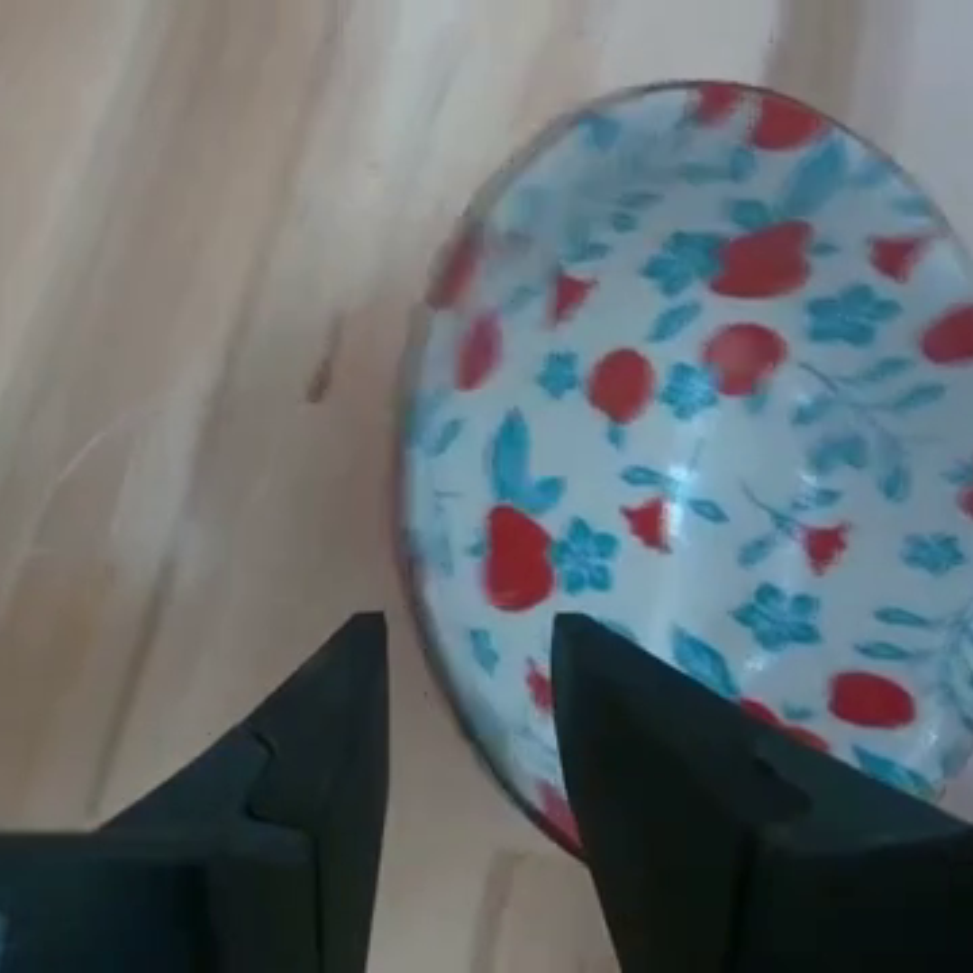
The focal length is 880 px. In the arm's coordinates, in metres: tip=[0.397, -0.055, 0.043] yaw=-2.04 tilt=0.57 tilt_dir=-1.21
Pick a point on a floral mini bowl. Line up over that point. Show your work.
Floral mini bowl: at (717, 431)
Spot straight below the gripper: (472, 639)
Error right in the picture ≈ 0.077 m
Error up in the picture ≈ 0.034 m
Picture right, in the arm's axes = (cos(yaw), sin(yaw)) = (cos(-2.04), sin(-2.04)) = (-0.452, -0.892)
Picture up, in the arm's axes = (-sin(yaw), cos(yaw)) = (0.892, -0.452)
Move = error right * picture right + error up * picture up = 0.077 * (-0.452, -0.892) + 0.034 * (0.892, -0.452) = (-0.004, -0.084) m
Goal = tip + move = (0.397, -0.055) + (-0.004, -0.084) = (0.393, -0.139) m
Distance to move = sqrt((-0.004)^2 + (-0.084)^2) = 0.084 m
Lined up already (within 0.02 m)? 0.084 >= 0.02, so no
